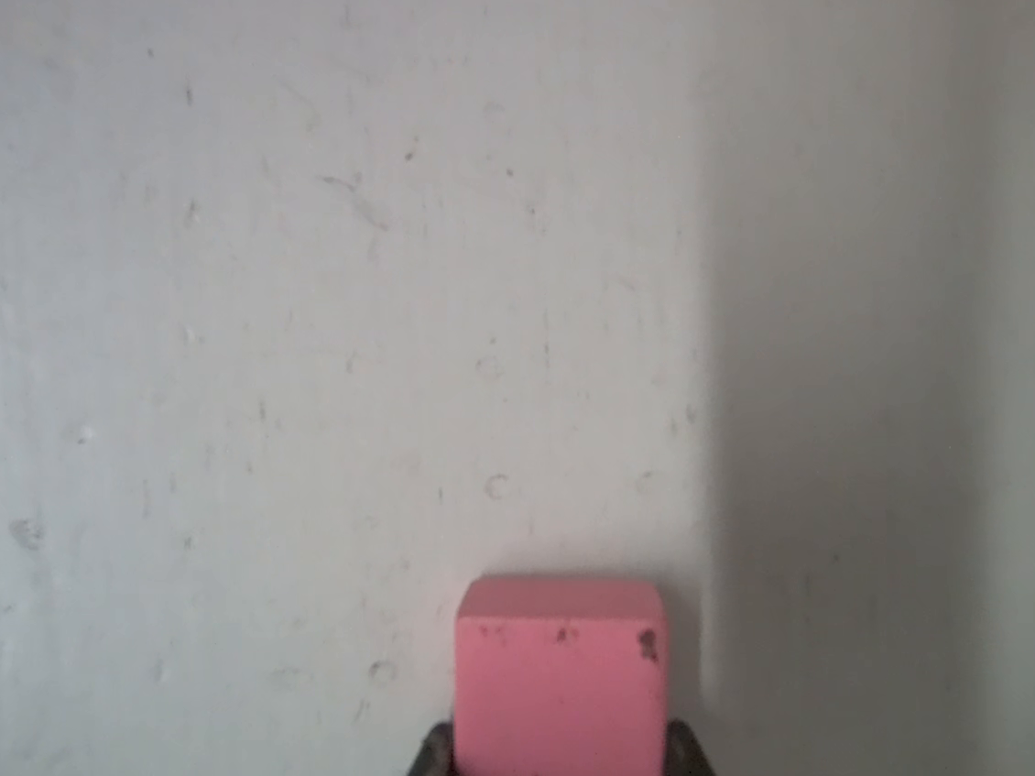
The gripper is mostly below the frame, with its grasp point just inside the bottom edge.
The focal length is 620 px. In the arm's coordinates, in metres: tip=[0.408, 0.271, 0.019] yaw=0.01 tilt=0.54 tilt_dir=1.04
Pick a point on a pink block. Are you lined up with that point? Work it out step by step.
Pink block: pixel (559, 672)
Spot straight below the gripper: (563, 755)
Offset right in the image ~ -0.004 m
Offset up in the image ~ 0.018 m
Image right, in the arm's axes = (cos(yaw), sin(yaw)) = (cos(0.01), sin(0.01)) = (1.000, 0.010)
Image up, in the arm's axes = (-sin(yaw), cos(yaw)) = (-0.010, 1.000)
Move = offset right * image right + offset up * image up = -0.004 * (1.000, 0.010) + 0.018 * (-0.010, 1.000) = (-0.004, 0.018) m
Target = tip + move = (0.408, 0.271) + (-0.004, 0.018) = (0.404, 0.289) m
Distance to move = sqrt((-0.004)**2 + 0.018**2) = 0.018 m
Lined up (within 0.02 m)? 0.018 < 0.02, so yes
